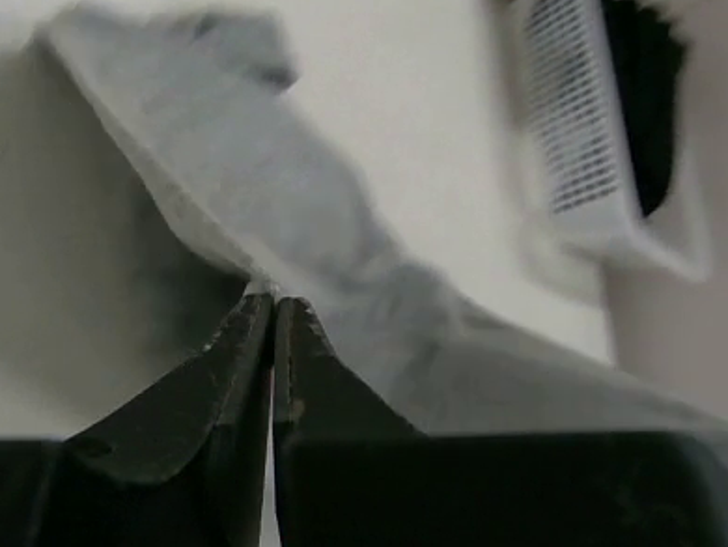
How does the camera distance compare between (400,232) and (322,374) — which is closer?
(322,374)

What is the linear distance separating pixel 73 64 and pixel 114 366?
0.147m

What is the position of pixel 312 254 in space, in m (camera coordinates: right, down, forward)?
(-0.032, -0.012, 0.446)

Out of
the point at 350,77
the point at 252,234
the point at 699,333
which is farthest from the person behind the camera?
the point at 699,333

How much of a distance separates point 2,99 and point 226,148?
12.1 centimetres

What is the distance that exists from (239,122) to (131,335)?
0.141 metres

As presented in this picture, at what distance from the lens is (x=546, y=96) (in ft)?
2.488

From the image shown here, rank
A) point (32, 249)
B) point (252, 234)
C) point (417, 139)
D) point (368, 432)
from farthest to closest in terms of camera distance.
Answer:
point (417, 139)
point (252, 234)
point (32, 249)
point (368, 432)

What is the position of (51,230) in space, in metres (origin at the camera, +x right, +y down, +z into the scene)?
(-0.146, -0.020, 0.328)

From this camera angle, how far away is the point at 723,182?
86.0cm

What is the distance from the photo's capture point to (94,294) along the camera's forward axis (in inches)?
13.39

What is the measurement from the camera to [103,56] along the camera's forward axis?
348 millimetres

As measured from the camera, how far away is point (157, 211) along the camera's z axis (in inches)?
14.71

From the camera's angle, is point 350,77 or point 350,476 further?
point 350,77

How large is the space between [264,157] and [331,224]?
6.8 cm

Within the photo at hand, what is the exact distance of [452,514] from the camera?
3.2 centimetres

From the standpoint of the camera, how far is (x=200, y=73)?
0.401m

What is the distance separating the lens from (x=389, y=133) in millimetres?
579

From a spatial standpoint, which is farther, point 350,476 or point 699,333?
point 699,333

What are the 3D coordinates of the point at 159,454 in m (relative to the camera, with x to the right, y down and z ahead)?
(-0.020, 0.018, 0.072)

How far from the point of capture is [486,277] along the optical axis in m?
0.654

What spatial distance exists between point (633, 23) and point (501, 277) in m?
0.322

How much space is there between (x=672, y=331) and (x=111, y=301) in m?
0.702
